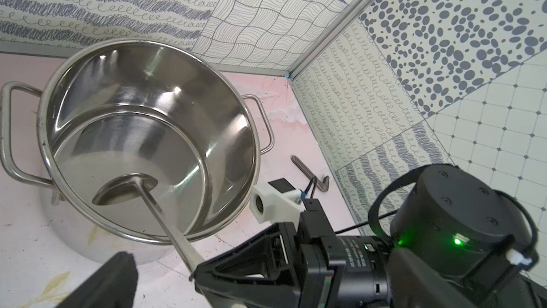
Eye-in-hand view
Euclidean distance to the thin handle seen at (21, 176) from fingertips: 23.6 centimeters
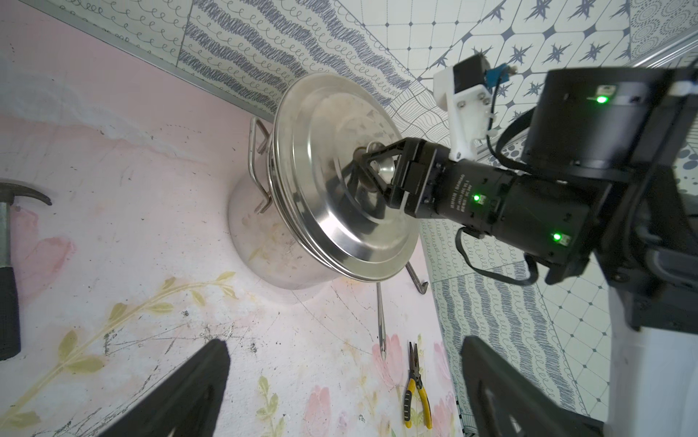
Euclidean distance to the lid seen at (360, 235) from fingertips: 20.2 centimeters
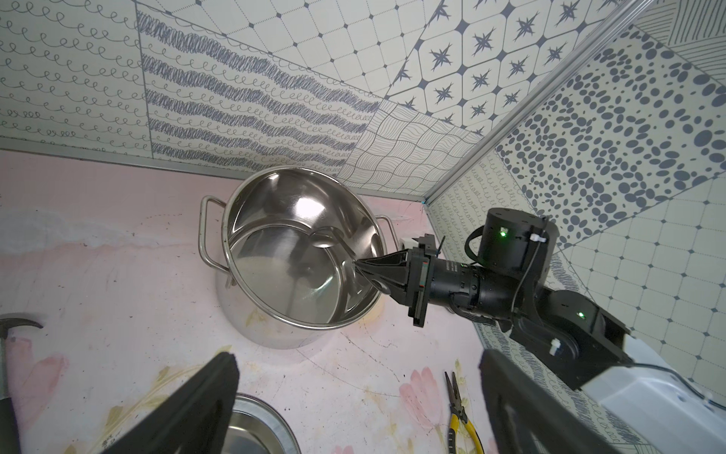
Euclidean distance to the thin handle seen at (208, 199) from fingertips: 32.4 centimeters
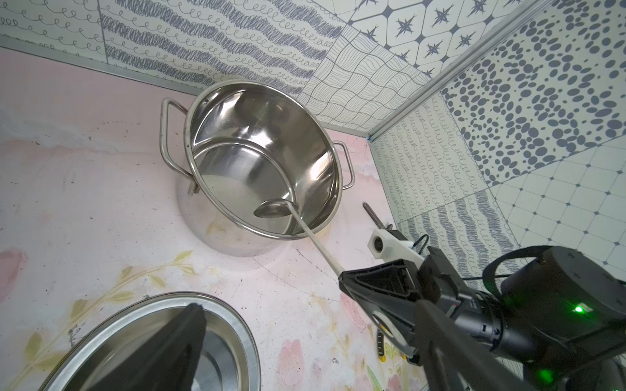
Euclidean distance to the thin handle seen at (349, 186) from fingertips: 33.7 centimeters
